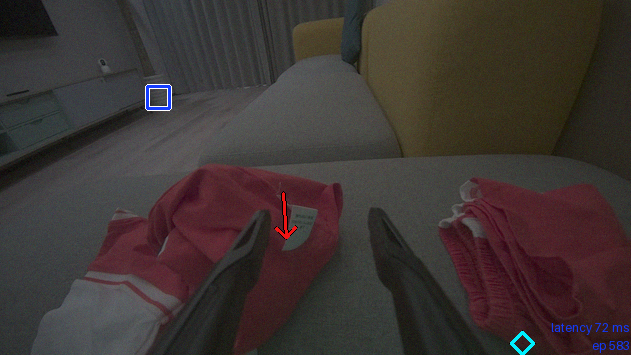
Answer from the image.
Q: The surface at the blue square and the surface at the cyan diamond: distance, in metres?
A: 3.78 m
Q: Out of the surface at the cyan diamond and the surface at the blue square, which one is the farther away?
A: the surface at the blue square
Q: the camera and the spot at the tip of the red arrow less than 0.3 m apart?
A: yes
